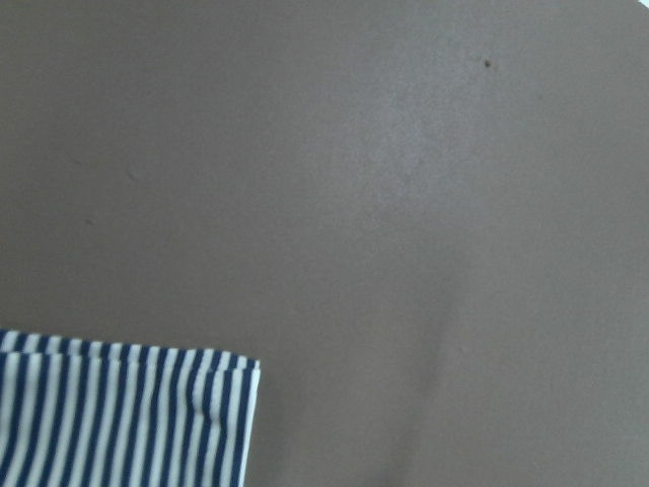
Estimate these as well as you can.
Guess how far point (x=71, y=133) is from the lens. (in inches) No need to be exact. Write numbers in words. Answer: six inches
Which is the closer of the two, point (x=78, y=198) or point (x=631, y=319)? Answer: point (x=78, y=198)
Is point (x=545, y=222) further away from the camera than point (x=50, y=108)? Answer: yes
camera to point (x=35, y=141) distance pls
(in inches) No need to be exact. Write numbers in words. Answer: six inches
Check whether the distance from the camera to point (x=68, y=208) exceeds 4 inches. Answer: yes
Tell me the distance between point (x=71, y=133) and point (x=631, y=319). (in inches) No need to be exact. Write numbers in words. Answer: ten inches
